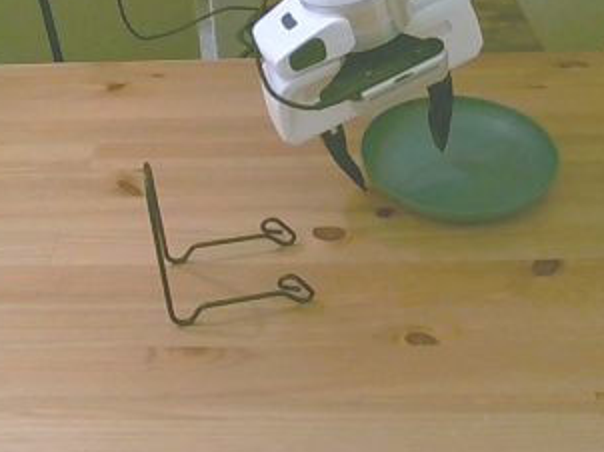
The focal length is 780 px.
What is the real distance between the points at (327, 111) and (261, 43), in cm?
8.6
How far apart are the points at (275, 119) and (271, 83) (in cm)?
3.4
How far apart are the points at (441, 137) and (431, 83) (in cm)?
6.7
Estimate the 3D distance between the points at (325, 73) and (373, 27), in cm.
6.6
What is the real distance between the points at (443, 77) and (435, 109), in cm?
3.4
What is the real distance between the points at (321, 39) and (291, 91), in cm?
5.7
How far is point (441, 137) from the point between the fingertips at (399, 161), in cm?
4.7
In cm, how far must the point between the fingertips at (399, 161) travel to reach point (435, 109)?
6.8
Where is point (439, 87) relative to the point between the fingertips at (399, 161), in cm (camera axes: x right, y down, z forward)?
3.0, -7.1, -4.9
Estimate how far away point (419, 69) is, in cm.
68.6
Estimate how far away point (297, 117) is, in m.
0.667
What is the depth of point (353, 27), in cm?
60.9
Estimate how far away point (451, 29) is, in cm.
67.5
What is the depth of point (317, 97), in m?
0.663
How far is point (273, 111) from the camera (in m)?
0.656
